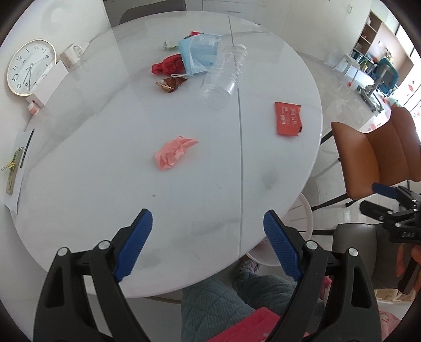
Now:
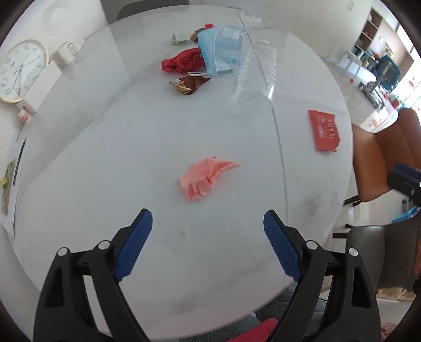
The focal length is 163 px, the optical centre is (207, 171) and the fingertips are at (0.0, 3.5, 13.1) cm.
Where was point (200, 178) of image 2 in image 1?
[169, 152]
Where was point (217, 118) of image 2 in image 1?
[190, 109]
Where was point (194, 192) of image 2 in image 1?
[164, 162]
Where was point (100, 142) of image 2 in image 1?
[98, 130]
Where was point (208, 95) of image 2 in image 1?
[186, 92]
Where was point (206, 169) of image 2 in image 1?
[176, 146]
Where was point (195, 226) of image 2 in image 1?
[163, 190]
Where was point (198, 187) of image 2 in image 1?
[166, 158]
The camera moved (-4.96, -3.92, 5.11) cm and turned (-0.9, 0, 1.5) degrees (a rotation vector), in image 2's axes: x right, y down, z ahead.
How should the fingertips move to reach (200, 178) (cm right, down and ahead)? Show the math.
In image 1: (169, 152)
Lens distortion: small
With the camera's turn undone = (169, 152) rotated by (0.9, 0, -1.5) degrees = (168, 150)
Parallax in x = 168 - 200 = -32 px
Pixels from centre = 168 - 207 = -39 px
Depth = (focal length · move right - pixels from centre · move ahead) / parallax = (163 · (-4.96) - (-39) · 5.11) / (-32) = (-808.48 - (-199.29)) / (-32) = -609.19 / (-32) = 19.0 cm
Right of the camera = (x - centre x) · depth / focal length = (200 - 207) · 19.0 / 163 = -0.8 cm
Down from the camera = (y - centre y) · depth / focal length = (178 - 171) · 19.0 / 163 = 0.8 cm
Offset = (right, down, depth) - fingertips = (-0.8, 0.8, 19.0) - (0.0, 3.5, 13.1) = (-0.8, -2.7, 5.9) cm
Would the fingertips close on that exact spot? no
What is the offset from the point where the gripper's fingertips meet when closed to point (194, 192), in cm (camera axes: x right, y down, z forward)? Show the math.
In image 1: (164, 162)
Lens distortion: small
With the camera's turn undone = (164, 162) rotated by (0.9, 0, -1.5) degrees = (164, 161)
Parallax in y = 161 - 192 = -31 px
Pixels from centre = 161 - 171 = -10 px
Depth = (focal length · move down - pixels from centre · move ahead) / parallax = (163 · (-3.92) - (-10) · 5.11) / (-31) = (-638.96 - (-51.1)) / (-31) = -587.86 / (-31) = 19.0 cm
Right of the camera = (x - centre x) · depth / focal length = (194 - 207) · 19.0 / 163 = -1.5 cm
Down from the camera = (y - centre y) · depth / focal length = (192 - 171) · 19.0 / 163 = 2.4 cm
Offset = (right, down, depth) - fingertips = (-1.5, 2.4, 19.0) - (0.0, 3.5, 13.1) = (-1.5, -1.1, 5.9) cm
Would the fingertips close on that exact spot? no
